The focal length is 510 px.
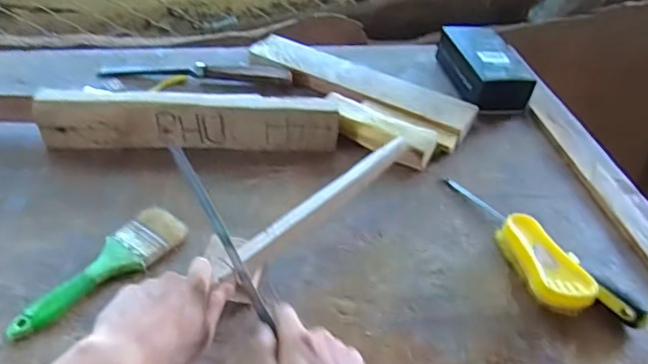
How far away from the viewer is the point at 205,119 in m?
0.682

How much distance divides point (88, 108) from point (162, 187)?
13.8 centimetres

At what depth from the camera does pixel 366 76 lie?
839mm

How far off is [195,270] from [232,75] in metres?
0.445

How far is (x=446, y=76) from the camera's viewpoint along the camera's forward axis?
2.937ft

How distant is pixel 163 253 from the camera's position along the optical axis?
1.877 ft

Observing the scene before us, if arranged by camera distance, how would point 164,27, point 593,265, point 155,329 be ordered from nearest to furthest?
1. point 155,329
2. point 593,265
3. point 164,27

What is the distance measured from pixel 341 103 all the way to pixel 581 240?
1.212 ft

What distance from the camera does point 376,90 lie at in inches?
32.03

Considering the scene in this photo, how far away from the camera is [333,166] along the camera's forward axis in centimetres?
71.0

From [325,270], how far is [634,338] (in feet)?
1.101

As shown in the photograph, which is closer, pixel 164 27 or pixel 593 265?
pixel 593 265

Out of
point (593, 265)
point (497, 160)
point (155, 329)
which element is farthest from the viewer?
point (497, 160)

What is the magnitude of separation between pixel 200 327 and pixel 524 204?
45.9 cm

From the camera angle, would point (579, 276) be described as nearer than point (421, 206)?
Yes

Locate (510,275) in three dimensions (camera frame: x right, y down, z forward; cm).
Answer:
(21.8, 10.9, 59.3)

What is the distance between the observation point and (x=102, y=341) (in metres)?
0.381

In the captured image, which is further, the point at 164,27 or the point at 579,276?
the point at 164,27

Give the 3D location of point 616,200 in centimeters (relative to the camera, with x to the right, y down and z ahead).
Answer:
(39.6, 2.5, 68.8)

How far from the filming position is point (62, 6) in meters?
2.091

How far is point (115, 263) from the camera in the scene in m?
0.552

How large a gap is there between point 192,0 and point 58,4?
0.538 meters

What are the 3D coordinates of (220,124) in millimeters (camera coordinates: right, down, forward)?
(-139, -77, 687)
